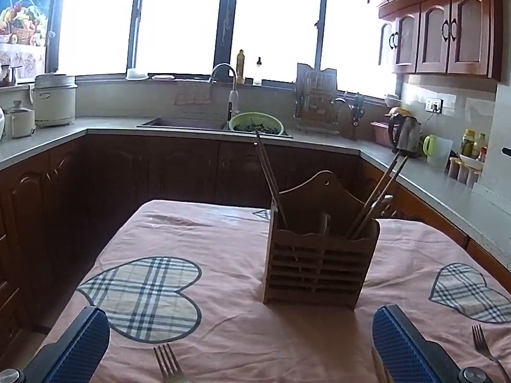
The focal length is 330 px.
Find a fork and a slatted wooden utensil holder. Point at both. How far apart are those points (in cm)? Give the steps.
Fork: pixel (176, 382), depth ~ 32.8 cm
Slatted wooden utensil holder: pixel (309, 267), depth ~ 46.4 cm
Difference across the image ~ 20.4 cm
Depth difference = 46.4 - 32.8 = 13.6 cm
Distance = sqrt(difference across the image**2 + depth difference**2) = sqrt(20.4**2 + 13.6**2) = 24.5 cm
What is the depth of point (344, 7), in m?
1.806
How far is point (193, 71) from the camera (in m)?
1.988
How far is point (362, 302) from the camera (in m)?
0.500
